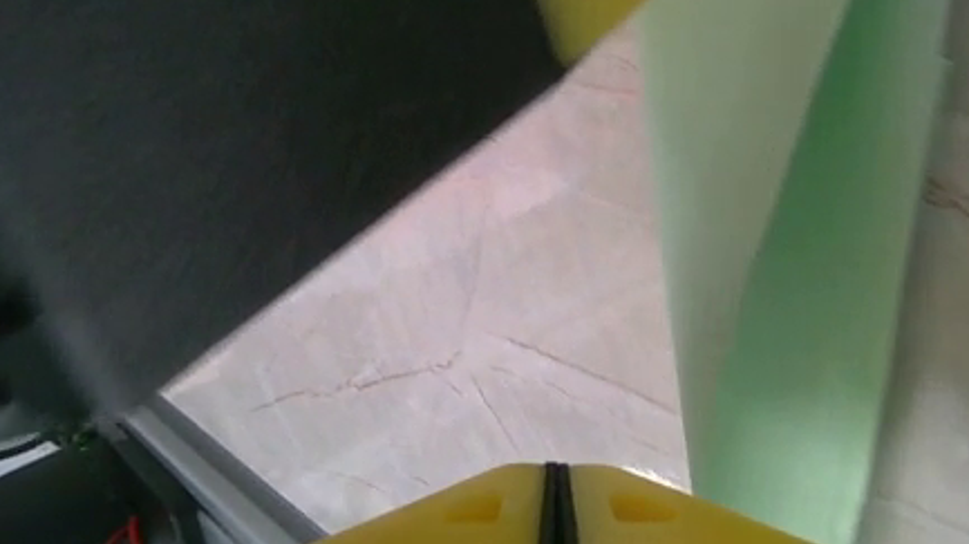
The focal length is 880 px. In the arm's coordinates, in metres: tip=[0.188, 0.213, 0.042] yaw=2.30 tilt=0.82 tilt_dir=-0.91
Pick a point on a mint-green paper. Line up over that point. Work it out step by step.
Mint-green paper: pixel (791, 39)
Spot straight below the gripper: (756, 367)
Offset right in the picture ~ 0.001 m
Offset up in the picture ~ 0.045 m
Picture right, in the arm's axes = (cos(yaw), sin(yaw)) = (cos(2.30), sin(2.30)) = (-0.666, 0.746)
Picture up, in the arm's axes = (-sin(yaw), cos(yaw)) = (-0.746, -0.666)
Move = offset right * picture right + offset up * picture up = 0.001 * (-0.666, 0.746) + 0.045 * (-0.746, -0.666) = (-0.034, -0.029) m
New position = tip + move = (0.188, 0.213) + (-0.034, -0.029) = (0.154, 0.184) m
Distance to move = sqrt((-0.034)**2 + (-0.029)**2) = 0.045 m
Lined up before the move (within 0.02 m)? 0.045 >= 0.02, so no
